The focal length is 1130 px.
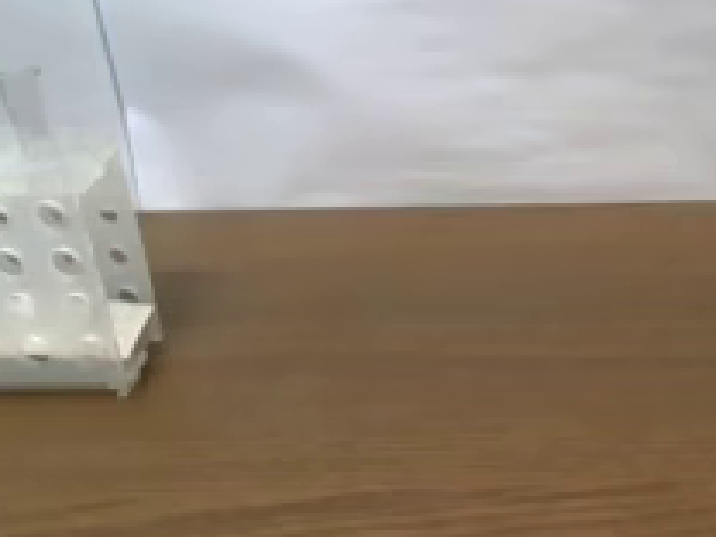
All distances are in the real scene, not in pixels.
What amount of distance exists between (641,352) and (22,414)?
10.11 inches

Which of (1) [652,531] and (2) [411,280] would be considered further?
(2) [411,280]

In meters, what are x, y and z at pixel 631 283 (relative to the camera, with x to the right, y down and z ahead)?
(0.133, 0.007, 0.540)

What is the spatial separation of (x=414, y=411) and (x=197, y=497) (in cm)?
9.1

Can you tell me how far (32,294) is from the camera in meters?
0.485

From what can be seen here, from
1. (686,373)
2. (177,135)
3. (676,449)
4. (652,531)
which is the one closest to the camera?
(652,531)

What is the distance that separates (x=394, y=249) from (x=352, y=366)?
0.115m

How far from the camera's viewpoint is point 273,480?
1.409 feet

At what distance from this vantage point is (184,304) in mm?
564

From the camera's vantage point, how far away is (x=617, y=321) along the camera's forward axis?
1.673 ft

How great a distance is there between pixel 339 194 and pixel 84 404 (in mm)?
210

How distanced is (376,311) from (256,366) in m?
0.065

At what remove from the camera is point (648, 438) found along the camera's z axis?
423 mm

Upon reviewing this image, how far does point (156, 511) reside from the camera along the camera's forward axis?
42.0 centimetres

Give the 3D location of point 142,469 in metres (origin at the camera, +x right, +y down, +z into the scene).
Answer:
(-0.079, 0.077, 0.447)

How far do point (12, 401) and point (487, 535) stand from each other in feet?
0.722

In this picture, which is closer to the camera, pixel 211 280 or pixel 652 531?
pixel 652 531

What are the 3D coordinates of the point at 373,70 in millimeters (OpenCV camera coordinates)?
(11, -102, 618)

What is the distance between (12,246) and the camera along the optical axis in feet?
1.564

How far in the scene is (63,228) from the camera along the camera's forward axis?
0.469 metres

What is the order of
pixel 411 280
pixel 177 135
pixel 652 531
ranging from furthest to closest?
1. pixel 177 135
2. pixel 411 280
3. pixel 652 531

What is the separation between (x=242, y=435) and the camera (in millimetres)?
459

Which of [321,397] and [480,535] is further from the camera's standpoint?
[321,397]
